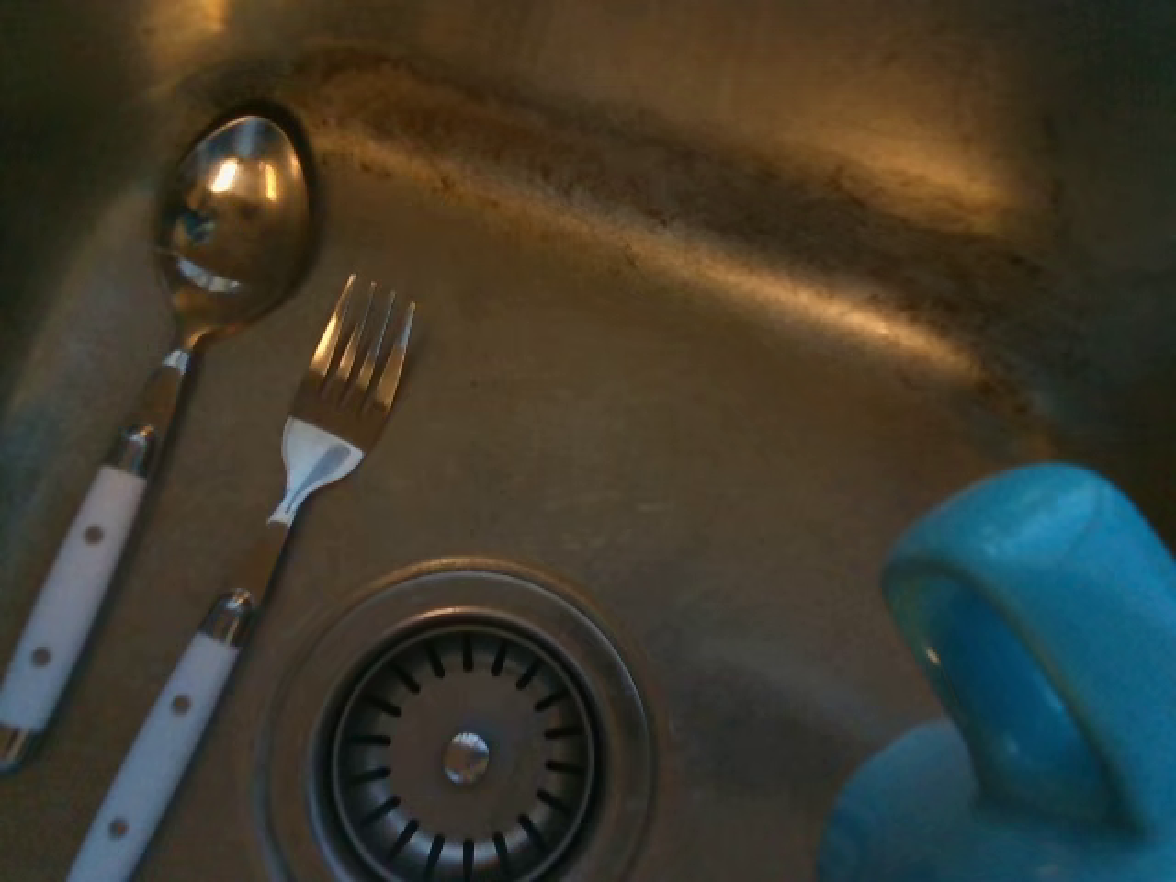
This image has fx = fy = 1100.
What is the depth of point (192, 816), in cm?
33.2
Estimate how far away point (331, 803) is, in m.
0.335
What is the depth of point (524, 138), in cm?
35.9
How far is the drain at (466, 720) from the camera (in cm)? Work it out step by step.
Actual size ≈ 11.7 cm
Edges: (267, 720), (649, 720)
Size in pixels = 649 − 267 = 382 px
Distance = focal length × actual size / size in pixels = 1100 × 11.7 / 382 = 33.7 cm
